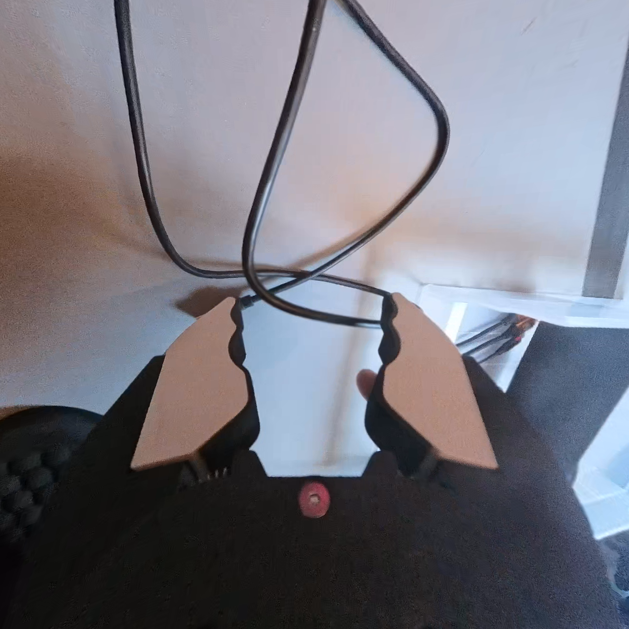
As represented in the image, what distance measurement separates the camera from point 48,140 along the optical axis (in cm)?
12.6

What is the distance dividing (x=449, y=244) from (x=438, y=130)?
7.8 cm

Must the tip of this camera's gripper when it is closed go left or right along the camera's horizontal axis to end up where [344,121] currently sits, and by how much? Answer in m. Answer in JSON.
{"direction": "right", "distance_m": 0.018}

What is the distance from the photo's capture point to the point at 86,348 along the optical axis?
164 mm

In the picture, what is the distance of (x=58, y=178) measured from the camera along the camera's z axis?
132 mm

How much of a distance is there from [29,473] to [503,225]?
1.222ft

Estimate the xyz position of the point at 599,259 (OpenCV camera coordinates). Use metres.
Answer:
(0.276, -0.053, 0.255)

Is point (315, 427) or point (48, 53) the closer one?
point (48, 53)

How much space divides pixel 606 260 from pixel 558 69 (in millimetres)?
184

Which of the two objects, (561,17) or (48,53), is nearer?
(48,53)

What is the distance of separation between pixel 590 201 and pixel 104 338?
0.389 metres

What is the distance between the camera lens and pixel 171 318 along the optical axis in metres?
0.171

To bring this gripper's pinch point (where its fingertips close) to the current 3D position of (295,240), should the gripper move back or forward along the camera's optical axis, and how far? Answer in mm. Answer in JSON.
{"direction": "forward", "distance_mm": 30}

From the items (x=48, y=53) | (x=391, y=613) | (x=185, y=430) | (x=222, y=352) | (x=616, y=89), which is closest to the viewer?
(x=391, y=613)

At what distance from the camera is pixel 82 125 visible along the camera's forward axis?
0.127 meters

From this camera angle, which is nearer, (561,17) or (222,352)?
(222,352)

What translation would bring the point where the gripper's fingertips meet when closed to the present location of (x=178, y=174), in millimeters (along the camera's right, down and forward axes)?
(-74, -68, 0)

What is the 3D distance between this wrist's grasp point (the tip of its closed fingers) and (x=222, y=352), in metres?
0.066

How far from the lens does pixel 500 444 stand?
6.3 centimetres

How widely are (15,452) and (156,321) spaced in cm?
11.0

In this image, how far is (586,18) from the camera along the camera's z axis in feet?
0.556

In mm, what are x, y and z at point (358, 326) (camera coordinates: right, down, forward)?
(34, 10, 207)

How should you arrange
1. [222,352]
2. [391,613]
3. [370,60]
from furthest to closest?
[370,60]
[222,352]
[391,613]

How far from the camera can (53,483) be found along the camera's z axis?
0.560 ft

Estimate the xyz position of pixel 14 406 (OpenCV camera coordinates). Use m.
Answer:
(-0.188, 0.057, 0.165)

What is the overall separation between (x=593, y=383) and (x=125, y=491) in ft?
0.996

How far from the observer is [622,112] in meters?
0.202
